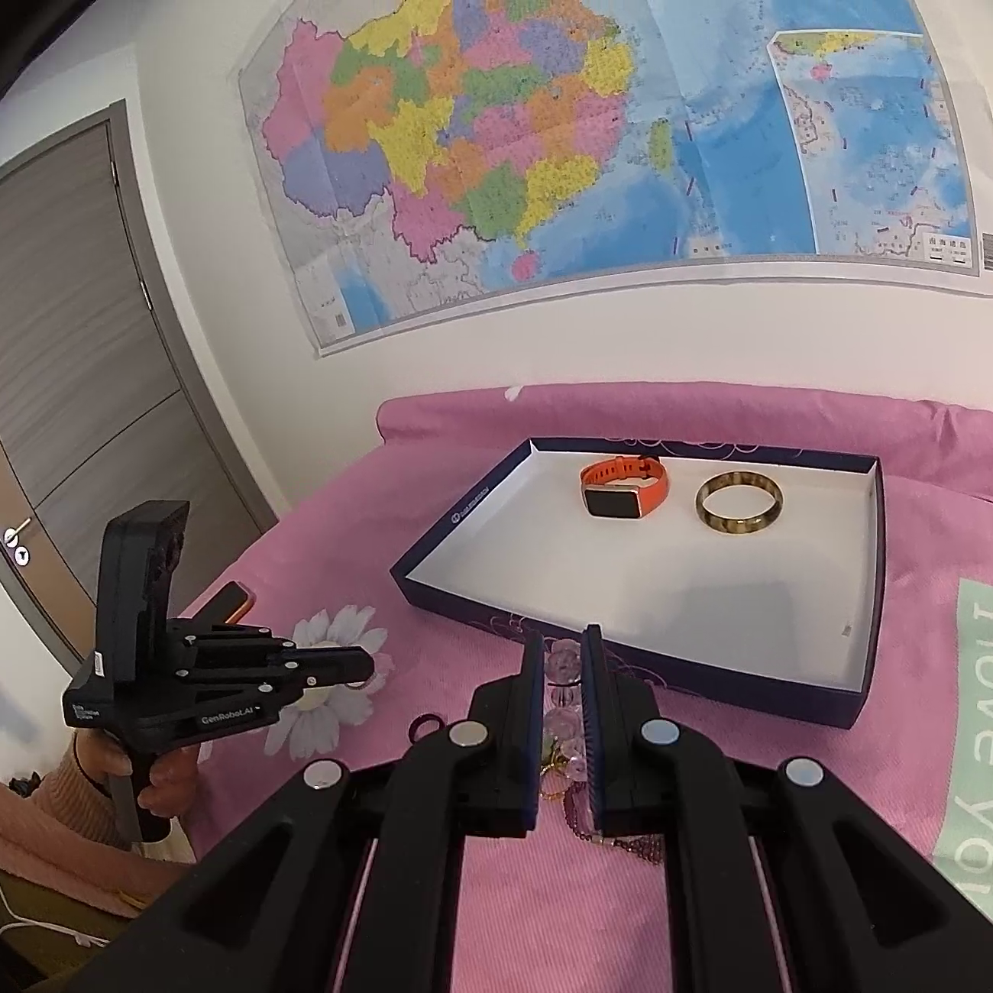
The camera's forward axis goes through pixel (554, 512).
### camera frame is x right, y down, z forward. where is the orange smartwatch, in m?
0.033, -0.019, 0.336

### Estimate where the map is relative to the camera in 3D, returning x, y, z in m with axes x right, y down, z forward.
-0.116, -0.390, 0.368

